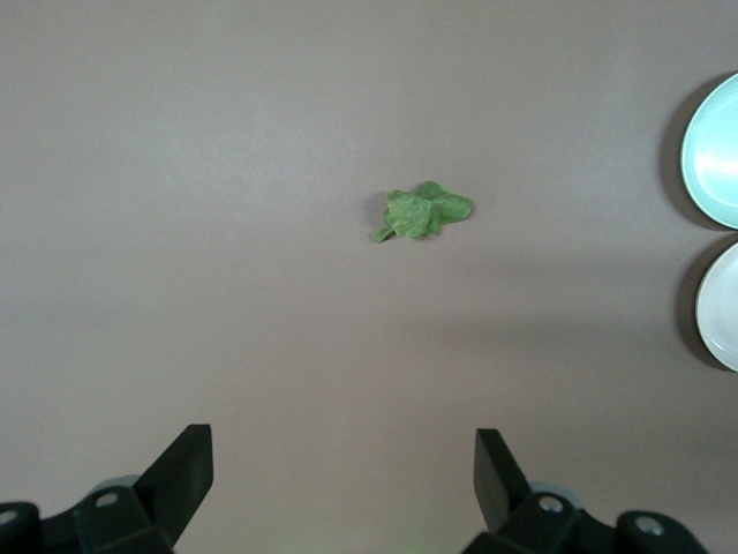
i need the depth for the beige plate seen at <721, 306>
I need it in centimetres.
59.2 cm

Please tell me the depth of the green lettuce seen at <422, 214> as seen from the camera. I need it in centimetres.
56.6 cm

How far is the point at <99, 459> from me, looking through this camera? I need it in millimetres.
686 mm

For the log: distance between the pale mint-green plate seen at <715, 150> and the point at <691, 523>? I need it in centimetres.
53.1 cm

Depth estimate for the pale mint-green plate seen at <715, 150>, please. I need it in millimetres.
564 mm

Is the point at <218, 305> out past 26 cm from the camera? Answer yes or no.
yes

